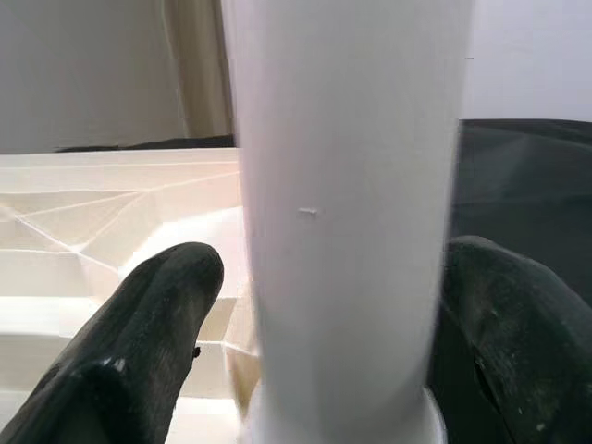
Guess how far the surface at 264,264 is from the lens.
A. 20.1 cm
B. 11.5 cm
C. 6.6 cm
C.

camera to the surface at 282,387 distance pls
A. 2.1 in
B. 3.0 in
B.

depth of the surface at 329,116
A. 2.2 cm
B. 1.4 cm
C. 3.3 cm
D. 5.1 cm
D.

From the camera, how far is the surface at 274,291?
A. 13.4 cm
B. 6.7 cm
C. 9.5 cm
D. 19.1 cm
B.

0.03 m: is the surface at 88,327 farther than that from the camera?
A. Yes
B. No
A.

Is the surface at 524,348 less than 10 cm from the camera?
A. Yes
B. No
A.

